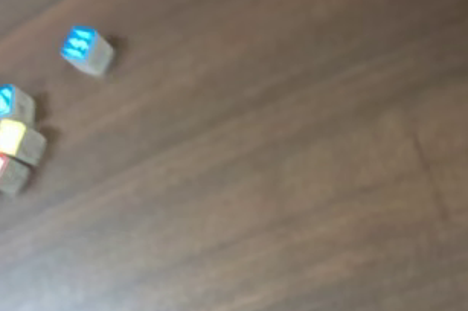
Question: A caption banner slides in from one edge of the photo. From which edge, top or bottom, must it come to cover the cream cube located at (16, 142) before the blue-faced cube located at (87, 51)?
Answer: Bottom.

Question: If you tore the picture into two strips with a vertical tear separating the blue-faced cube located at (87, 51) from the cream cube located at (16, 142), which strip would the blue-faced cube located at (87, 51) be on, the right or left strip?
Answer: Right.

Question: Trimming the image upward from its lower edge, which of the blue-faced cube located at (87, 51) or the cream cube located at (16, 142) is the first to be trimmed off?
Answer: The cream cube.

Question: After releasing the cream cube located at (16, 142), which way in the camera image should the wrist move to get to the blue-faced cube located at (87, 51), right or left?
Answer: Right.

